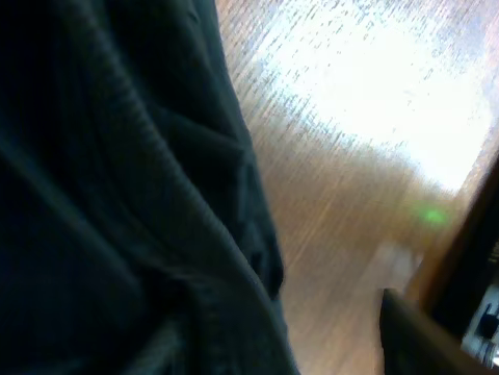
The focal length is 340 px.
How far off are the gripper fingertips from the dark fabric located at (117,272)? 5.7 cm.
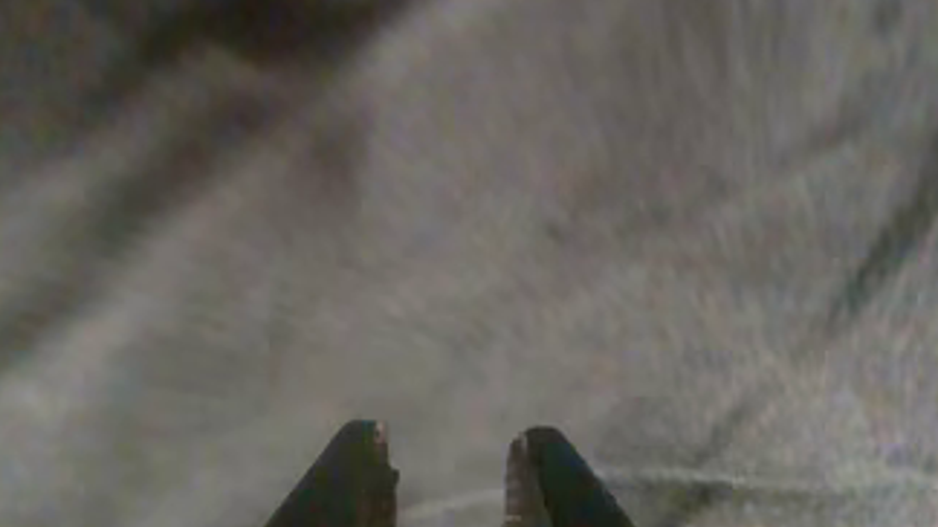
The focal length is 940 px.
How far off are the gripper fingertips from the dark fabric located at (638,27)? 6.0 cm.
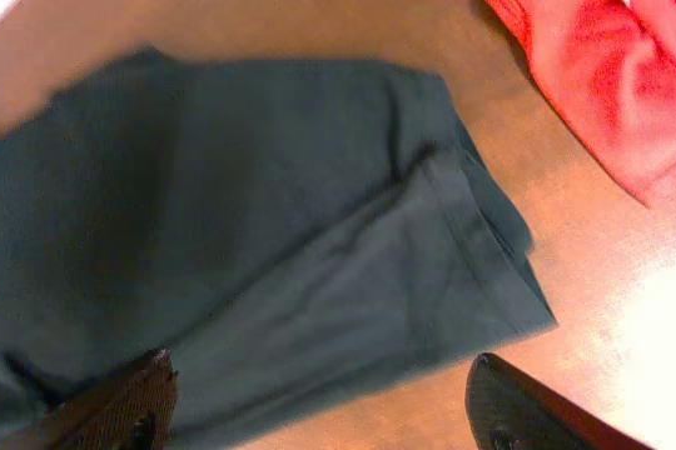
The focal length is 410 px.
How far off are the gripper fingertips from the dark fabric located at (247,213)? 26.7 cm.
